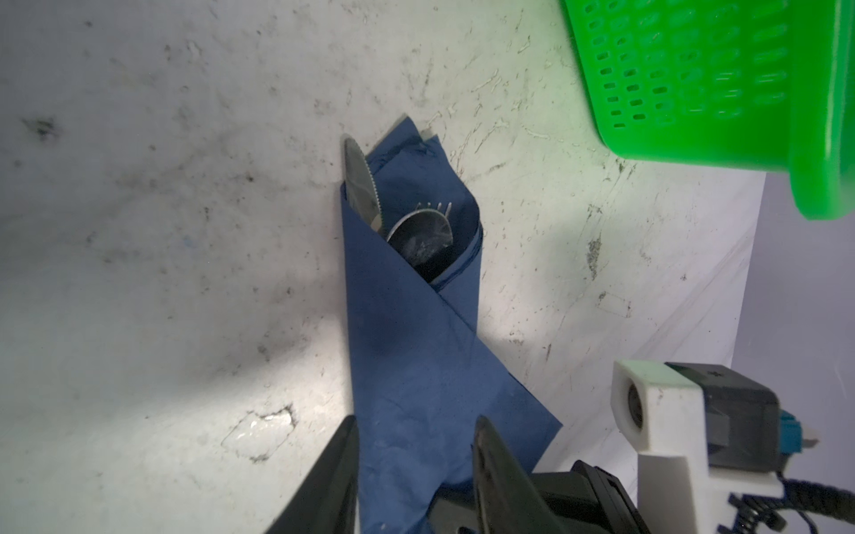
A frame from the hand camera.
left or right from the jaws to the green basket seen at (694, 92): right
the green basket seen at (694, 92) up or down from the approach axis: up
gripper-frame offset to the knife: 23 mm to the left; 62 mm up; 58 mm forward
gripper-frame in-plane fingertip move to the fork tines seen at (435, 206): 9 mm to the right; 47 mm up
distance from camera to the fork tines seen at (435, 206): 139 mm
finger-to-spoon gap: 73 mm
